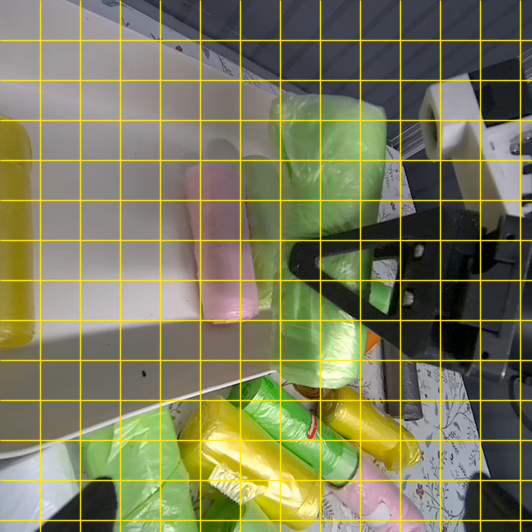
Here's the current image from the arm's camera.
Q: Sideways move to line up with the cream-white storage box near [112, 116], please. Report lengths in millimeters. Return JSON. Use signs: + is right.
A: {"right_mm": -154}
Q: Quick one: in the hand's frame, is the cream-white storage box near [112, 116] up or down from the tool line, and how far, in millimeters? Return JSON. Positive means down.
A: {"down_mm": -78}
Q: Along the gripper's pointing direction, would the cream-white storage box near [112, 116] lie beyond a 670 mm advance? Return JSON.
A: {"value": false}
